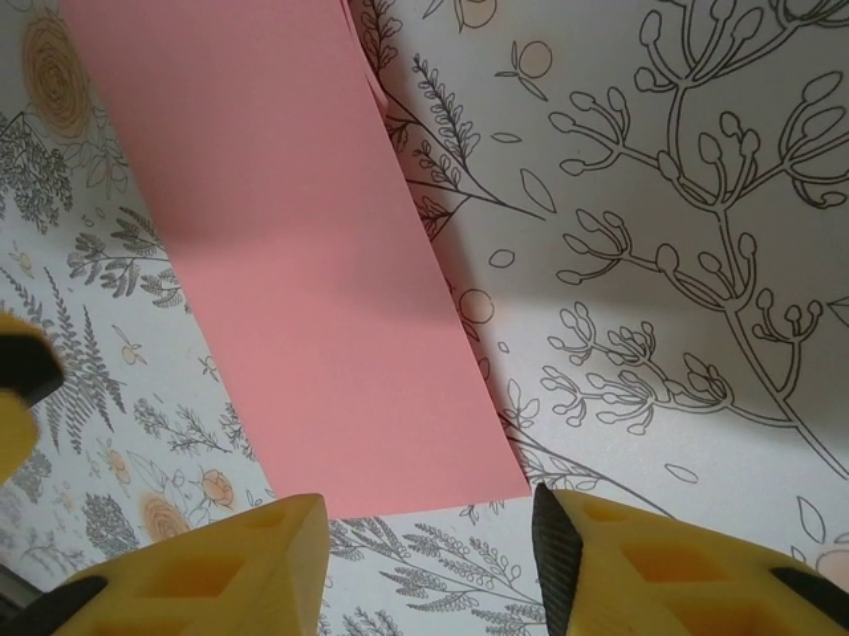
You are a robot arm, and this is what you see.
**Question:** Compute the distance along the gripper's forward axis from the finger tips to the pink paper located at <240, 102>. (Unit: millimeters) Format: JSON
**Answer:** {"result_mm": 81}

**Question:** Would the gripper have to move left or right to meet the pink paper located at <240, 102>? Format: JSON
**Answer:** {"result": "left"}

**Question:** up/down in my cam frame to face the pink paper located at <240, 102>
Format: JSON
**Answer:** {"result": "up"}

